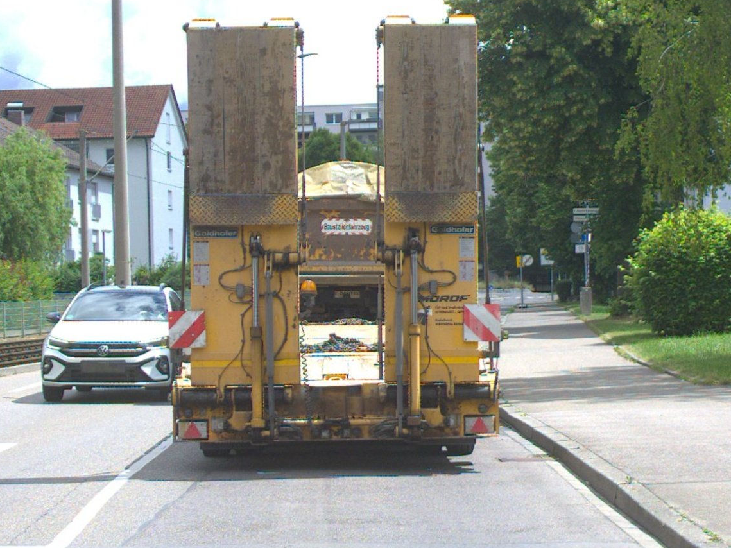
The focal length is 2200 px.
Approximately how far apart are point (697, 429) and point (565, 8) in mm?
43455

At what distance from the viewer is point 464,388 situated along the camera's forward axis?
16464 mm

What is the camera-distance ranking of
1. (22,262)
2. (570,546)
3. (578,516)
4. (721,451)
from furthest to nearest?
1. (22,262)
2. (721,451)
3. (578,516)
4. (570,546)

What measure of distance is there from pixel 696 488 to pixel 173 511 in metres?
3.59

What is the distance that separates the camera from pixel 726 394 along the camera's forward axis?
2709cm

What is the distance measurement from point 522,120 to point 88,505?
48797 millimetres

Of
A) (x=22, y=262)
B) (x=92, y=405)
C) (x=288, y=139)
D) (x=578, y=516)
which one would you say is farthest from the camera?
(x=22, y=262)

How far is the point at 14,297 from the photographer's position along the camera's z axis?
74523 mm

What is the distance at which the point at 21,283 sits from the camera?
2983 inches

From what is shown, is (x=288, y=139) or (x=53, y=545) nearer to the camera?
(x=53, y=545)

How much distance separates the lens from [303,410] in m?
16.4

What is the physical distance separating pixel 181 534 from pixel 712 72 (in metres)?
18.9

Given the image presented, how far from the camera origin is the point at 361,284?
27.4 m

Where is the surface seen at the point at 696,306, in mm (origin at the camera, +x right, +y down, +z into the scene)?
(6797, 665, 45118)

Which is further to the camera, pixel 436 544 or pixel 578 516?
pixel 578 516

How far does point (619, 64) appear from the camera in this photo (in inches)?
2514

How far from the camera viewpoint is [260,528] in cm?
1400

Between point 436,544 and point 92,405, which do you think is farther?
point 92,405

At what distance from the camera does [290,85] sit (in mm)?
16317

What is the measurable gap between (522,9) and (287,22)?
47.7m

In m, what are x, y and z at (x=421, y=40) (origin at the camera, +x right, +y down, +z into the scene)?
(0.42, -1.72, 16.38)

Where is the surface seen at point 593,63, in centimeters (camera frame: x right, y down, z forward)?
(648, -596, 6270)

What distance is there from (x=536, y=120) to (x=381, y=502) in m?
48.8
